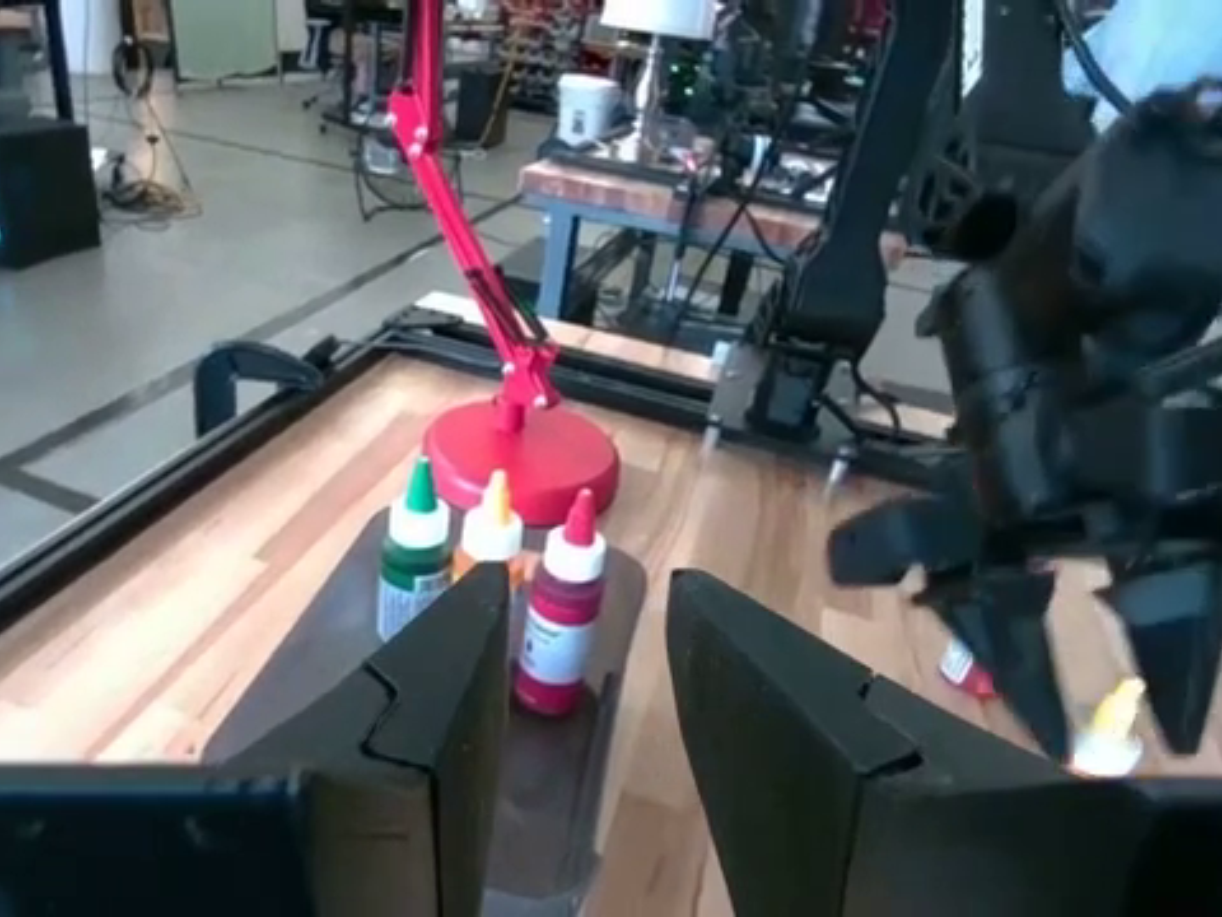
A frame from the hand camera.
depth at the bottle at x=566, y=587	38 centimeters
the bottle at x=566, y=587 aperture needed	3 centimeters
